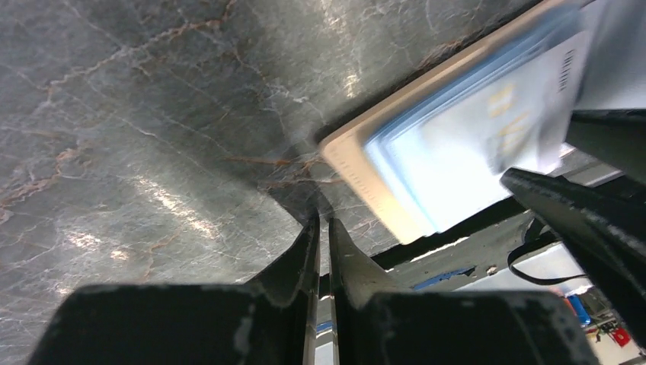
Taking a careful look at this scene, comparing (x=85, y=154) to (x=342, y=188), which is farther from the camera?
(x=342, y=188)

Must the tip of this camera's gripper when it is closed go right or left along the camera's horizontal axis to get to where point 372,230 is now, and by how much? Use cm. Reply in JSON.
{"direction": "right", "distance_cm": 2.5}

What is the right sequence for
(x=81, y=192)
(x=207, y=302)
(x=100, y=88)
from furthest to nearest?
(x=81, y=192) → (x=100, y=88) → (x=207, y=302)

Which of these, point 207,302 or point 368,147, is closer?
point 207,302

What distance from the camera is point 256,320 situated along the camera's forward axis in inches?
1.31

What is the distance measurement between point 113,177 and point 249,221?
2.02 inches

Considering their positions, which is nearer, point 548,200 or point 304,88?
point 304,88

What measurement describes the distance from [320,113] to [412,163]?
41 millimetres

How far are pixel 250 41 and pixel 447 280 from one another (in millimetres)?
263

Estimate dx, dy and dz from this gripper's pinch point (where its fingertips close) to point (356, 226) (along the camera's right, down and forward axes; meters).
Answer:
(0.016, 0.003, 0.015)

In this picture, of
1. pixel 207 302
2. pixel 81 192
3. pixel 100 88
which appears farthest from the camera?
pixel 81 192

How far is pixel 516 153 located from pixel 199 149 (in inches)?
4.76

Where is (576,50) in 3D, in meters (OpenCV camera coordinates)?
(0.076, -0.041, 0.100)

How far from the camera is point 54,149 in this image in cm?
8.3

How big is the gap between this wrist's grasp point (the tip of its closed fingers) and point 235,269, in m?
0.050

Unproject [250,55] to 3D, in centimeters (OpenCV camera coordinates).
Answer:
(-1.9, -3.1, 8.0)

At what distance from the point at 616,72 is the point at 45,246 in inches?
8.29

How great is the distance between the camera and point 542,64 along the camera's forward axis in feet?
0.330

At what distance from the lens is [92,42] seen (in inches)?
2.65

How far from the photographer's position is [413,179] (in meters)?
0.128

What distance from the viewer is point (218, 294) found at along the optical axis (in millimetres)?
33

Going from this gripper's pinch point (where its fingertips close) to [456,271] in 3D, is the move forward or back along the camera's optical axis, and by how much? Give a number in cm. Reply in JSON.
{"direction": "forward", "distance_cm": 11.9}

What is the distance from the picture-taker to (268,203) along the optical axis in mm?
127

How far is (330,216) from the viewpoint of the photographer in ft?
0.489

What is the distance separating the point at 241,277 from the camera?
0.552ft

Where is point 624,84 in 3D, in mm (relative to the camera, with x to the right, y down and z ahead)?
(114, -39, 127)

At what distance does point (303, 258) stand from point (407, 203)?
63 mm
